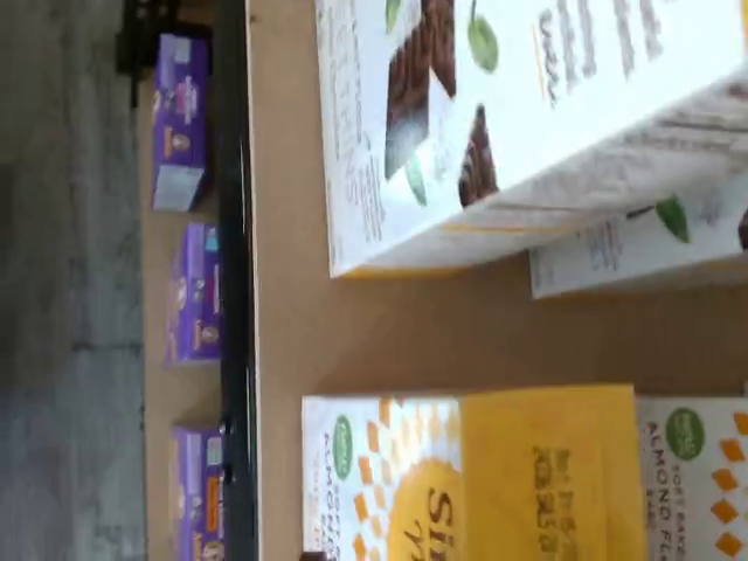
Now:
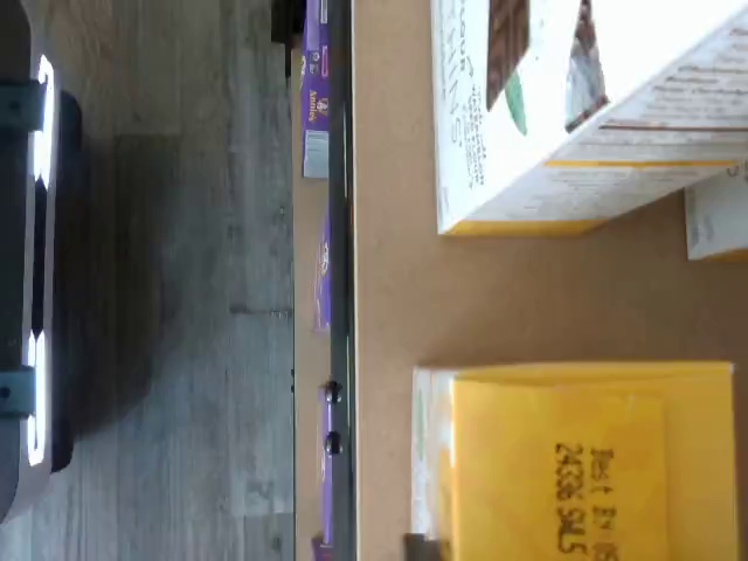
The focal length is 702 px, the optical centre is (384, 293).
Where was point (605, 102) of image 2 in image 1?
[495, 190]
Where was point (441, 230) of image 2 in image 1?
[334, 273]
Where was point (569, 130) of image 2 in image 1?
[464, 206]
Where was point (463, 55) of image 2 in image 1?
[359, 129]
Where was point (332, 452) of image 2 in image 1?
[225, 483]
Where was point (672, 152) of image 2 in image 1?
[535, 222]
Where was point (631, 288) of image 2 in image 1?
[490, 322]
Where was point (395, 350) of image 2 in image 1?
[296, 382]
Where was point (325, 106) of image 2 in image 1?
[181, 142]
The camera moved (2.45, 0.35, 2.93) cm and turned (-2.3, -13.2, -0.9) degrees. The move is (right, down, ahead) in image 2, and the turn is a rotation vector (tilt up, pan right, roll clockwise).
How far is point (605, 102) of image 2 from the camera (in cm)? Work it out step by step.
Match in image 1: (495, 190)
Lens distortion: small
Corrected for the turn = (495, 190) rotated by (2.3, 13.2, 0.9) degrees = (674, 156)
Shift in x = 674 - 605 = 69 px
Pixels from centre = 674 - 384 = 290 px
Depth = (focal length × move right - pixels from centre × move ahead) / shift = (702 × 2.45 - 290 × 2.93) / 69 = (1719.9 - 849.7) / 69 = 870.2 / 69 = 12.6 cm
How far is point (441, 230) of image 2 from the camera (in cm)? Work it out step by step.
Match in image 1: (334, 273)
Lens distortion: small
Corrected for the turn = (334, 273) rotated by (2.3, 13.2, 0.9) degrees = (497, 245)
Shift in x = 497 - 441 = 56 px
Pixels from centre = 497 - 384 = 113 px
Depth = (focal length × move right - pixels from centre × move ahead) / shift = (702 × 2.45 - 113 × 2.93) / 56 = (1719.9 - 331.09) / 56 = 1388.81 / 56 = 24.8 cm
